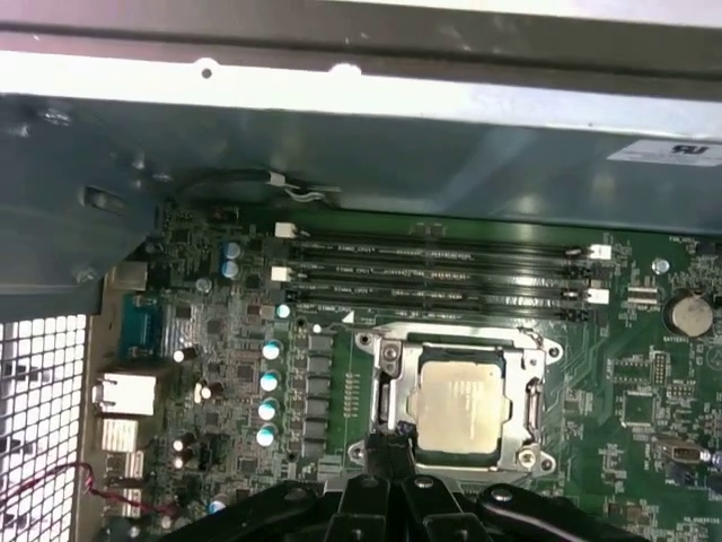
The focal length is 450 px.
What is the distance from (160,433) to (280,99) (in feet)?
0.65

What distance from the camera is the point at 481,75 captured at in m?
0.07

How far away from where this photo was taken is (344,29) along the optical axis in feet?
0.24

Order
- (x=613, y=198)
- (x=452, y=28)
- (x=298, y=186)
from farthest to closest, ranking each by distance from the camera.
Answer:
1. (x=298, y=186)
2. (x=613, y=198)
3. (x=452, y=28)

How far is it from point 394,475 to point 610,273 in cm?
16.7

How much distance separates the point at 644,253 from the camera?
22.6cm

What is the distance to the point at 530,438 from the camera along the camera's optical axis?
0.22 m

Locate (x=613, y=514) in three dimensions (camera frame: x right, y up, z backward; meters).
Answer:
(0.128, -0.119, -0.222)

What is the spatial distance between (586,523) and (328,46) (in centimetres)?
10.9

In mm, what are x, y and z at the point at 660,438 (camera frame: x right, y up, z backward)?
(152, -82, -224)

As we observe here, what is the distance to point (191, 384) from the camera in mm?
222

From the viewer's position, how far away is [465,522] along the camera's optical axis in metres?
0.09

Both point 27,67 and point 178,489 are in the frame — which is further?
point 178,489

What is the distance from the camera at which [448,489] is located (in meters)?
0.11

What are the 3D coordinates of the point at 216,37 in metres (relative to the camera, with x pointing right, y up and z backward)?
(-0.024, 0.040, -0.074)

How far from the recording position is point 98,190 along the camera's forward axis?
0.14 m

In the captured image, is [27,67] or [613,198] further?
[613,198]

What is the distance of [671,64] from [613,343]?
0.18 meters

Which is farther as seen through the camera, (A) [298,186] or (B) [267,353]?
(B) [267,353]

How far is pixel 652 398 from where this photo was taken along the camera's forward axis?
224 millimetres

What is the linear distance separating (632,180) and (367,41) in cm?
11.0

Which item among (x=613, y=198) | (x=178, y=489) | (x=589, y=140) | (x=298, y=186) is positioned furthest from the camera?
(x=178, y=489)
